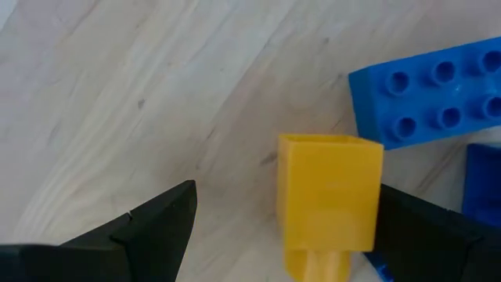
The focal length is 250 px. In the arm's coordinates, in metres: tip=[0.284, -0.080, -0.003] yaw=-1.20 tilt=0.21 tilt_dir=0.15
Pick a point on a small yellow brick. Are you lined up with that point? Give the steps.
Small yellow brick: at (329, 199)
Going straight down, the gripper lands at: (276, 187)
Error right in the picture: about 0.014 m
Error up in the picture: about 0.004 m
Picture right, in the arm's axes = (cos(yaw), sin(yaw)) = (cos(-1.20), sin(-1.20)) = (0.362, -0.932)
Picture up, in the arm's axes = (-sin(yaw), cos(yaw)) = (0.932, 0.362)
Move = error right * picture right + error up * picture up = 0.014 * (0.362, -0.932) + 0.004 * (0.932, 0.362) = (0.009, -0.012) m
Goal = tip + move = (0.284, -0.080) + (0.009, -0.012) = (0.293, -0.092) m
Length of the move = sqrt(0.009^2 + (-0.012)^2) = 0.015 m
Lined up (within 0.02 m)? 0.015 < 0.02, so yes
